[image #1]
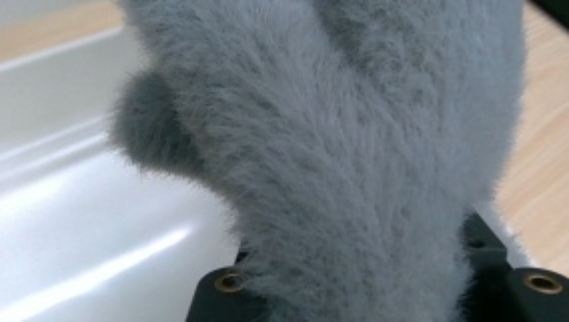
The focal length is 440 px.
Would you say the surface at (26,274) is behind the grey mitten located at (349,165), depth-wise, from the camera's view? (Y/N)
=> Y
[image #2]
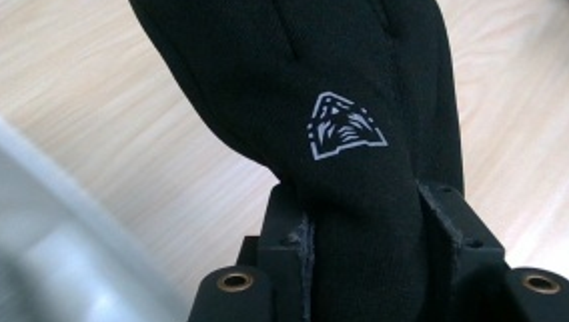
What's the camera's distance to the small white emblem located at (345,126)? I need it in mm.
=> The depth is 86 mm.
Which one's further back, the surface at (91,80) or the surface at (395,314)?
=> It's the surface at (91,80).
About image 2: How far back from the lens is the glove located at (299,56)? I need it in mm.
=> Its depth is about 92 mm.
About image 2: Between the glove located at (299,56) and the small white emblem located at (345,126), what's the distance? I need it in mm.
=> roughly 19 mm
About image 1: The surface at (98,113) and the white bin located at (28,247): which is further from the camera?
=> The surface at (98,113) is farther.
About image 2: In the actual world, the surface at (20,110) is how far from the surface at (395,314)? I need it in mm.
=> Best guess: 280 mm.
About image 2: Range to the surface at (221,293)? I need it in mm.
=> The surface at (221,293) sits about 68 mm away.
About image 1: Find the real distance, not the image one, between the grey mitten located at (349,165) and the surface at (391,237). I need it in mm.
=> My estimate is 14 mm.
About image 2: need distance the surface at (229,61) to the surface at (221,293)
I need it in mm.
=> That's roughly 50 mm.
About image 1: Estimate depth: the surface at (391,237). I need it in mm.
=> Around 71 mm.
